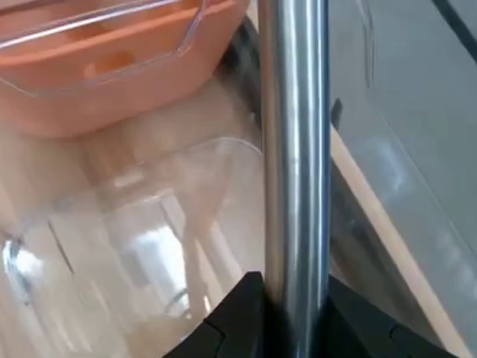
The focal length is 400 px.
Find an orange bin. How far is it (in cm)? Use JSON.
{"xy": [71, 65], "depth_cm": 14.5}
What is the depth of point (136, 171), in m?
0.213
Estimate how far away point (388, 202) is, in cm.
23.0
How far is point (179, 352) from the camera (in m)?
0.063
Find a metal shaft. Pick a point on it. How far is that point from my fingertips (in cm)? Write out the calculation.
Where the fingertips would meet: pixel (291, 289), depth ≈ 10.9 cm
Metal shaft: pixel (293, 18), depth ≈ 7.3 cm
Ahead = object depth − fingertip depth = 7.3 − 10.9 = -3.6 cm
Right of the fingertips ≈ -0.3 cm
Down from the fingertips ≈ -5.6 cm
Total distance = √(ahead² + right² + down²) = √((-3.6)² + (-0.3)² + (-5.6)²) = 6.7 cm
